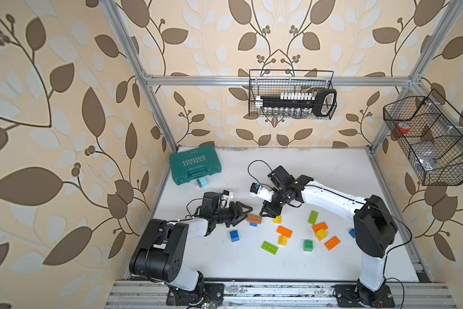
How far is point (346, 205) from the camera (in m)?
0.532
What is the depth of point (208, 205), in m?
0.745
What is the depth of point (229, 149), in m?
1.219
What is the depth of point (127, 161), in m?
0.863
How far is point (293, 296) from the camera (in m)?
0.761
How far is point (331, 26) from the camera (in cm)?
78.7
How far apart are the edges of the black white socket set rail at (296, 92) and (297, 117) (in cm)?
11.0
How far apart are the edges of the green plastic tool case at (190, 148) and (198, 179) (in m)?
0.193
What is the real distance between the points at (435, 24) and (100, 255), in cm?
146.6
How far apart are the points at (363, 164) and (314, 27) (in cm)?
73.6
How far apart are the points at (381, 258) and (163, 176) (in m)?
1.075
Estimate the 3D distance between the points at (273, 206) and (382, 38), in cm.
77.7
